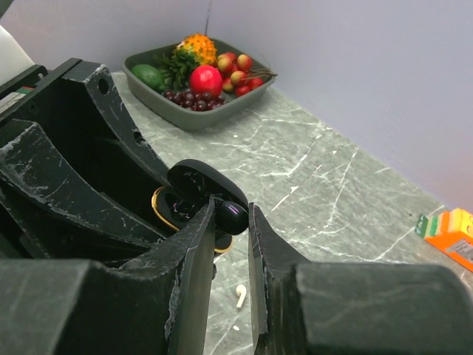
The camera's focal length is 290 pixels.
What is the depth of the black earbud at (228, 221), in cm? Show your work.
Physical size ≈ 1.5 cm
Opposite edges: (224, 231), (238, 204)
Size in pixels = √((238 − 224)² + (231 − 204)²) = 30 px
Depth = focal length × physical size / size in pixels = 290 × 1.5 / 30 = 14.5 cm
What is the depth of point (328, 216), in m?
0.563
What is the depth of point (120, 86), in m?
0.664
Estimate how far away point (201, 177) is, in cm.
16.0
